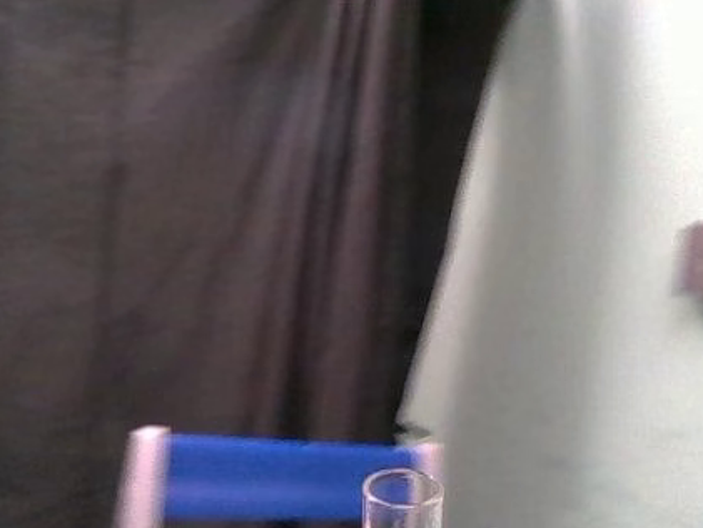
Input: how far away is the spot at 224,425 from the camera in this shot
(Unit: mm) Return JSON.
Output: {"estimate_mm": 1141}
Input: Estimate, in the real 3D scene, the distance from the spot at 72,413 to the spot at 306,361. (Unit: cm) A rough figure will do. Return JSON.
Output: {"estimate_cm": 41}
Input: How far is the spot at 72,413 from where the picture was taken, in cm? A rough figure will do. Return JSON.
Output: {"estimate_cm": 111}
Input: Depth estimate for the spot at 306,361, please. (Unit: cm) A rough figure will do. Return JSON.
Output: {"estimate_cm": 111}
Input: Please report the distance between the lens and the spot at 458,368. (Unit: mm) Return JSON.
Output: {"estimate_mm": 1362}
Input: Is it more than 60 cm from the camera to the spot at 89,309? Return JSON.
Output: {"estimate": true}
